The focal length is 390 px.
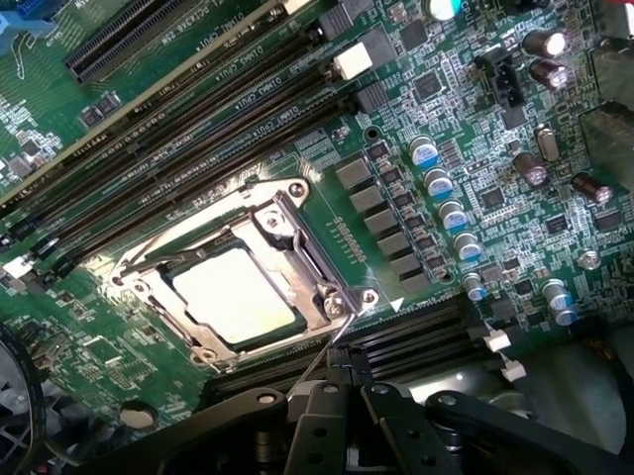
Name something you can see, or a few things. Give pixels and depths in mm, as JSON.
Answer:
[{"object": "cpu", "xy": [236, 295], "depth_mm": 159}]

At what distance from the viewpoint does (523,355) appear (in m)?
0.174

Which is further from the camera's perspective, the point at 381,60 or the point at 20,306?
the point at 20,306

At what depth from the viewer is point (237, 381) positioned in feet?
0.647

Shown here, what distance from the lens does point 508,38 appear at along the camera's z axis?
10.8 centimetres

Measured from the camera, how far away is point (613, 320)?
16.0 cm

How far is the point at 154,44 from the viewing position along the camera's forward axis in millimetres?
118

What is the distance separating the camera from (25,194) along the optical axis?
139 mm

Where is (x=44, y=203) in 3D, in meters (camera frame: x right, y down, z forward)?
(-0.106, -0.015, 0.150)

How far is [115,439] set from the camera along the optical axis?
0.232m

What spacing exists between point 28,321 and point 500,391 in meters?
0.229

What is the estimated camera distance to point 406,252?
14.4 centimetres

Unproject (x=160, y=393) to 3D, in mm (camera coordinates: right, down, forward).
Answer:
(-87, 85, 216)

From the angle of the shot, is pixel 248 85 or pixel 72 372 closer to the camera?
pixel 248 85

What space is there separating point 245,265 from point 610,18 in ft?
0.434

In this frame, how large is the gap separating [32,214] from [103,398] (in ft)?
0.414

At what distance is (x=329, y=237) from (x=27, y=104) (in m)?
0.114

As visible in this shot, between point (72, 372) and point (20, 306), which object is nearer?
point (20, 306)
